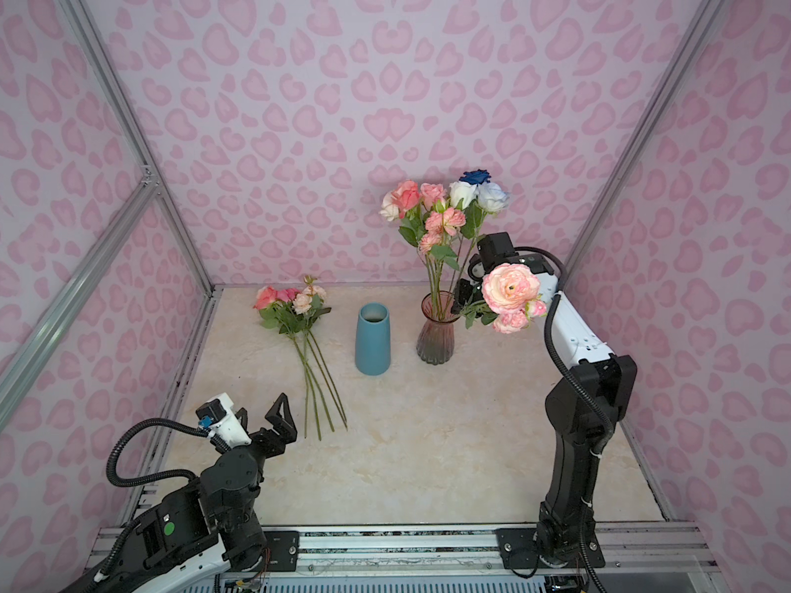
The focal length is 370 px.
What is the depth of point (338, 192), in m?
1.021
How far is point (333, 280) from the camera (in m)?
1.260
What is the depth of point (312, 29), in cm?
75.5
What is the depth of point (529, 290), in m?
0.538
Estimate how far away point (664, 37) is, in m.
0.751
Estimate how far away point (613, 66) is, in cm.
78.9
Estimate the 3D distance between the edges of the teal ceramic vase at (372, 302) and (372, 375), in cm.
23.1
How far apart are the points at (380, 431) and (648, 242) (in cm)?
80.2
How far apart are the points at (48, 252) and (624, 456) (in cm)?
127.7
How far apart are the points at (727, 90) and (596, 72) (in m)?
0.232
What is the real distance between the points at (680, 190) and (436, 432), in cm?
76.7
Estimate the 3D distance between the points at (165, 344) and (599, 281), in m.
1.266
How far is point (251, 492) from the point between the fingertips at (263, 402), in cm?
20.7
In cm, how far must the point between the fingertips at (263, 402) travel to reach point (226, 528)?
22.1
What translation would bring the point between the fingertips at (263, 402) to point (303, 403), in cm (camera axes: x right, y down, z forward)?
3.2, 5.9, 24.8
